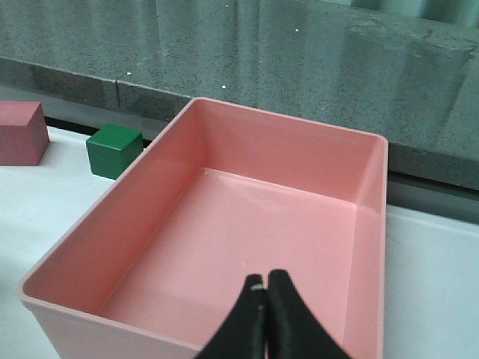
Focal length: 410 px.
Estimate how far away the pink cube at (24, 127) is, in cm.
50.8
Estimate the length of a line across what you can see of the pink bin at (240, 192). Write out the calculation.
Actual size: about 25.5 cm
Opposite edges: (57, 242), (384, 250)
Size in the image = sqrt((384 - 57)^2 + (250 - 242)^2) = 327 px
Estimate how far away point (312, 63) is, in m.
0.675
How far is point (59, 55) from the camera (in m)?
0.569
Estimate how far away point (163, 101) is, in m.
0.537
